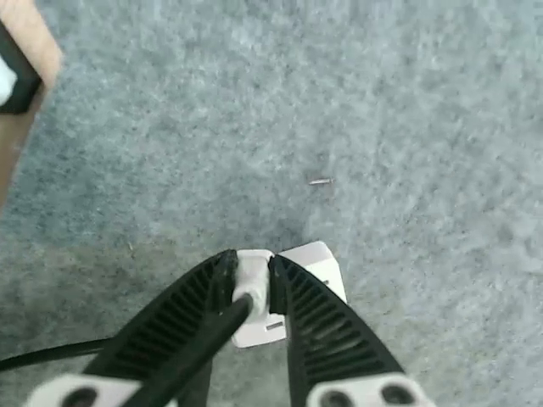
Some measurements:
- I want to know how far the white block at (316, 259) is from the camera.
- 15.1 centimeters
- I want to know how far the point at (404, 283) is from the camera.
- 18.1 centimeters
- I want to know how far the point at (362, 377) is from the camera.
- 8.0 centimeters
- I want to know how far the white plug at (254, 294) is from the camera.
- 11.7 centimeters
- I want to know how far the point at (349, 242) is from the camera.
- 16.8 centimeters
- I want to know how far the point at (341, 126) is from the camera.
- 15.0 centimeters
